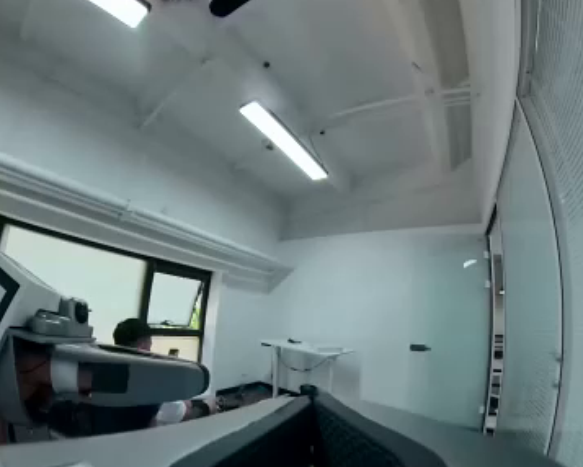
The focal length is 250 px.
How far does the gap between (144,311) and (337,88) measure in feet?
10.49

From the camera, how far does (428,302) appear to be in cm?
247.1

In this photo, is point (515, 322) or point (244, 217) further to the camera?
point (244, 217)

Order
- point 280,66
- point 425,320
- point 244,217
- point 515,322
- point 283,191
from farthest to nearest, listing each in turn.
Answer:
point 283,191 → point 244,217 → point 425,320 → point 280,66 → point 515,322

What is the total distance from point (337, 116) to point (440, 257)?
192.2 cm

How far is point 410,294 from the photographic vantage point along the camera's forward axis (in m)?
2.64

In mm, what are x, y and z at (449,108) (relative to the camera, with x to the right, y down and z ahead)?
(1609, -1371, 2230)

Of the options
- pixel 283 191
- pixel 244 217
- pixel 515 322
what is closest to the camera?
pixel 515 322

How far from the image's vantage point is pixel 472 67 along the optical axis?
160.9 cm

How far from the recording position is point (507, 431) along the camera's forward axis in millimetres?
890

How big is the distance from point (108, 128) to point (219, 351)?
2987 mm

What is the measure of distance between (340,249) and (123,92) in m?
3.27

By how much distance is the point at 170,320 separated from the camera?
303.3 cm

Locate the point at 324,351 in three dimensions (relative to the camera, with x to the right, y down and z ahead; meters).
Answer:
(0.333, 1.243, 2.401)

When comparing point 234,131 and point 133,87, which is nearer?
point 133,87

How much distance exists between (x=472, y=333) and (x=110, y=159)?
13.628ft

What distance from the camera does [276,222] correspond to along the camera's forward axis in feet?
13.68

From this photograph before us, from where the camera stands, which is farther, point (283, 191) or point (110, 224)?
point (283, 191)

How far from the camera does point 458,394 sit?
1934 mm

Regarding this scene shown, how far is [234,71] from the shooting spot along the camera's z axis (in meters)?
2.17

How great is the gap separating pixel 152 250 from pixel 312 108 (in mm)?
2370

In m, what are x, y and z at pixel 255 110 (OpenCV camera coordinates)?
(-0.287, -0.968, 1.900)

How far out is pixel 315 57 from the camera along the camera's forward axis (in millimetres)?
2027
